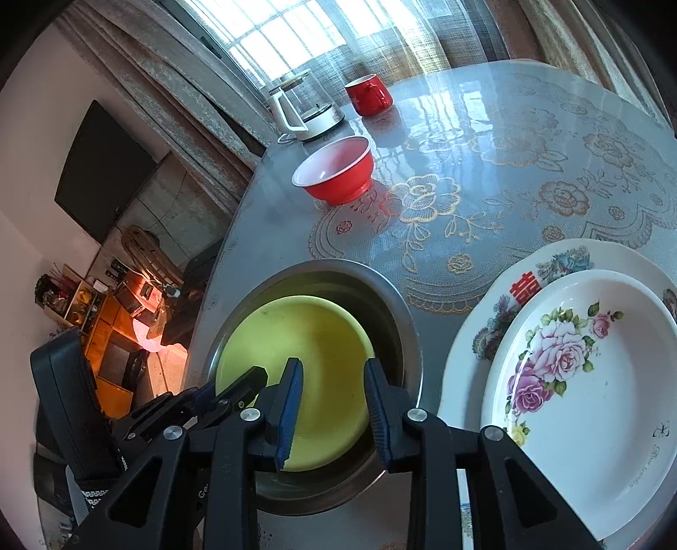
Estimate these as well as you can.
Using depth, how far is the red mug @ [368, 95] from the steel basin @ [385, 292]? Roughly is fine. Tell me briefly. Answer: Around 49cm, point to point.
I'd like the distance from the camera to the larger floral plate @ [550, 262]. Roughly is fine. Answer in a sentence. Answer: I'd say 11cm.
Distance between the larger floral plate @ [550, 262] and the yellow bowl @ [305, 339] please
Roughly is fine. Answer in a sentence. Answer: The distance is about 17cm.
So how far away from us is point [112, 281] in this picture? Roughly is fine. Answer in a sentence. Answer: Point [112, 281] sits about 166cm away.
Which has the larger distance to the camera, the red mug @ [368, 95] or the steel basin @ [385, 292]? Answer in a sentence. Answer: The red mug is further.
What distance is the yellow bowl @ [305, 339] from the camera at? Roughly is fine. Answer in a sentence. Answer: That's 18cm.
